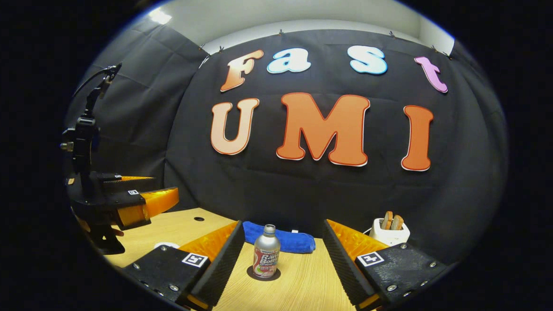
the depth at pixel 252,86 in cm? 67.4 cm
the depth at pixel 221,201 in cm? 67.3 cm
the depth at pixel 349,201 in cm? 46.7 cm
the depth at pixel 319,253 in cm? 40.7 cm
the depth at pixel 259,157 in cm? 59.8 cm
